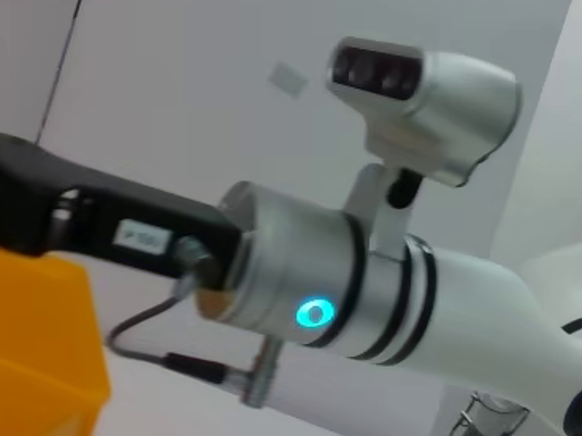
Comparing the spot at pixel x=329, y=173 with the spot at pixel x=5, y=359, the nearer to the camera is the spot at pixel x=5, y=359.
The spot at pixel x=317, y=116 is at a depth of 81.6 cm.
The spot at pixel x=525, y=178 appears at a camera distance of 255.6 cm.
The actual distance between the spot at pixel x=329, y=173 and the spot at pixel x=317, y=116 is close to 5.0 cm.
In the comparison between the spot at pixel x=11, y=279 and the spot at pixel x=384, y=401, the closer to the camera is the spot at pixel x=11, y=279.
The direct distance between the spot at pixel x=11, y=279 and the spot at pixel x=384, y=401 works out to 38.2 cm.
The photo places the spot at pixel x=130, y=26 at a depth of 84.3 cm.
